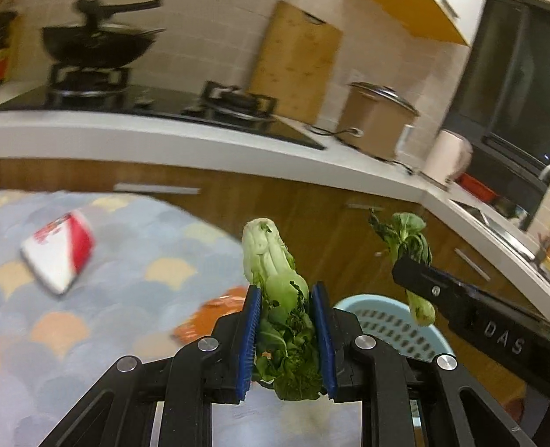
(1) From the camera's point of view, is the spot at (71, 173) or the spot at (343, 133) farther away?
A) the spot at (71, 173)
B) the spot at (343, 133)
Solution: B
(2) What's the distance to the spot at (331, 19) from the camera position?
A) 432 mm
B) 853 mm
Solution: B
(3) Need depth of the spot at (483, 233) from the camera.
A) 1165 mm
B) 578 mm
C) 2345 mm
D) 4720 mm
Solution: B
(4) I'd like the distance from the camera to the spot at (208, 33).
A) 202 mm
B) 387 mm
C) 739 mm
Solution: C
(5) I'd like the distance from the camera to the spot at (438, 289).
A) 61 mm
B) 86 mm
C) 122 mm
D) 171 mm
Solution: C
